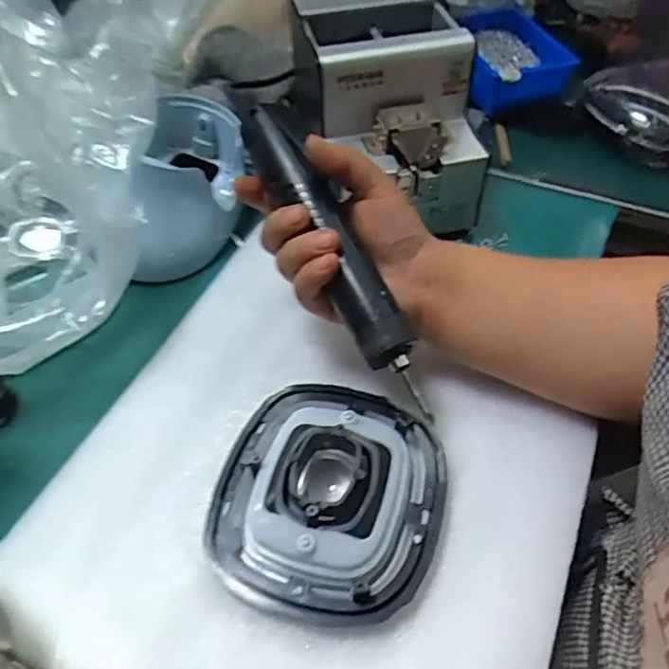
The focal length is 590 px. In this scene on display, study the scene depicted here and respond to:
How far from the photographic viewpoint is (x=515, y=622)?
31.6 centimetres

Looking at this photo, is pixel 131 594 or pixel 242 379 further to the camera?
pixel 242 379

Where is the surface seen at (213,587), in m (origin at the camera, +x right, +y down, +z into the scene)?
(-0.068, 0.143, 0.336)

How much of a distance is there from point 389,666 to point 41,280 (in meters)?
0.413

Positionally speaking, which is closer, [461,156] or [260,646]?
[260,646]

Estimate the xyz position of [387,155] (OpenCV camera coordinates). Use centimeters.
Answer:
(4.2, -14.1, 46.9)

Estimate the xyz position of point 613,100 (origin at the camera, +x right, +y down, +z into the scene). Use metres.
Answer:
(0.284, -0.238, 0.604)

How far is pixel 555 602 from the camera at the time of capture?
322 mm

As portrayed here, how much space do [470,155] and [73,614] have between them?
0.413 meters

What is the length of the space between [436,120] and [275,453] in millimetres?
287

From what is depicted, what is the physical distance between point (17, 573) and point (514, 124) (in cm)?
60.3

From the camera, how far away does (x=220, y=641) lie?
12.56 inches

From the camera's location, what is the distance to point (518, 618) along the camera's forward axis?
1.042ft

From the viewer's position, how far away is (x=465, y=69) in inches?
18.55

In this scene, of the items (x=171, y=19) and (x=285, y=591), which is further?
(x=171, y=19)

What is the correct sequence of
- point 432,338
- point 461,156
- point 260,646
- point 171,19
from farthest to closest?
point 171,19 > point 461,156 > point 432,338 > point 260,646

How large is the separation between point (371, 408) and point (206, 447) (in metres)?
0.112

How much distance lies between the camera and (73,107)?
1.584 ft

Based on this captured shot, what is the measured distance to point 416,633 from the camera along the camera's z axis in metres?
0.318

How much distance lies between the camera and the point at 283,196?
14.89 inches

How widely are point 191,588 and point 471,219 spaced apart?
36.4 cm

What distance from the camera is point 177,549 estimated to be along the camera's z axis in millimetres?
350

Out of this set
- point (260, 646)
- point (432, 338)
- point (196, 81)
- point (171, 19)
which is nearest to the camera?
point (260, 646)
